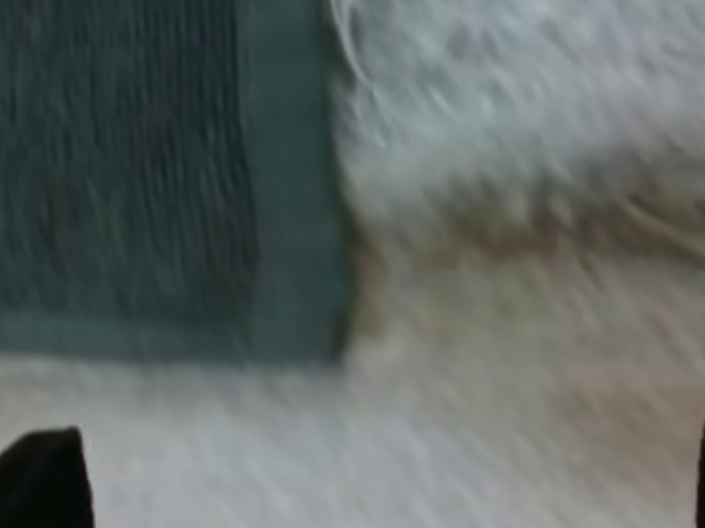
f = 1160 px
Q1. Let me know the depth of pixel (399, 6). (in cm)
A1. 17 centimetres.

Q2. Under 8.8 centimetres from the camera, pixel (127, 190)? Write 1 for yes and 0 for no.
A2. 0

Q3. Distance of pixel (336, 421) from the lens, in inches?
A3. It's about 8 inches away.

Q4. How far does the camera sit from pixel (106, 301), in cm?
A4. The camera is 21 centimetres from pixel (106, 301).

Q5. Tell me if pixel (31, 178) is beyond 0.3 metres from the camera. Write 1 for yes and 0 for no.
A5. 0

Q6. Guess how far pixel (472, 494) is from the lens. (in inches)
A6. 7 inches from the camera.

